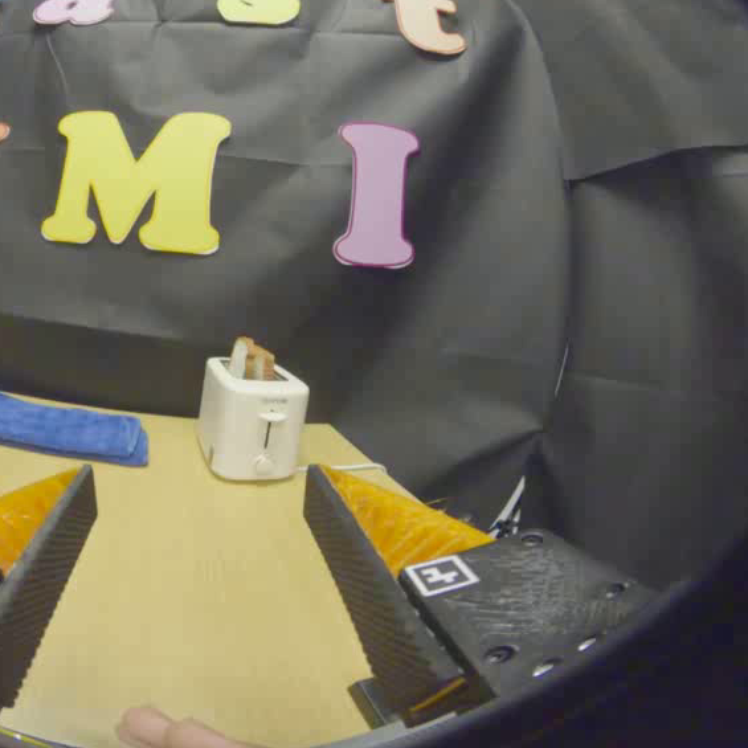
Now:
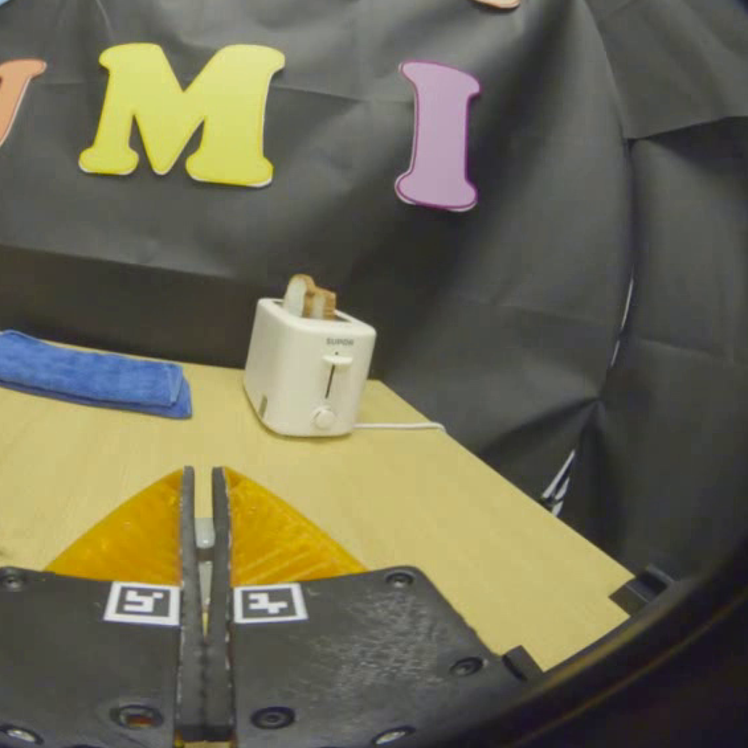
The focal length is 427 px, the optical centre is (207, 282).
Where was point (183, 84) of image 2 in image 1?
[136, 153]
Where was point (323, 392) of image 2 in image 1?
[262, 443]
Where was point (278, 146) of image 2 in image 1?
[224, 214]
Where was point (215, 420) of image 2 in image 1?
[168, 467]
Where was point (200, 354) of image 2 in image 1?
[158, 406]
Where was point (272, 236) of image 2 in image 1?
[219, 299]
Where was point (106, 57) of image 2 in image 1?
[65, 125]
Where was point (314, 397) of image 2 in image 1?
[254, 448]
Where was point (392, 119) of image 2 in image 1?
[332, 182]
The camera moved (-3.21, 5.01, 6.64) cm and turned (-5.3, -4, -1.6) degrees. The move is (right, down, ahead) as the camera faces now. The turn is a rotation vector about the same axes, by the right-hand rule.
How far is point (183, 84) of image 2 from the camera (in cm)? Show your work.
Same point in image 1: (136, 153)
Lens distortion: too large to triangulate
Depth by eye ≈ 72.5 cm
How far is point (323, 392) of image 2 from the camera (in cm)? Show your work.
Same point in image 1: (262, 443)
Lens distortion: too large to triangulate
Depth by eye ≈ 48.9 cm
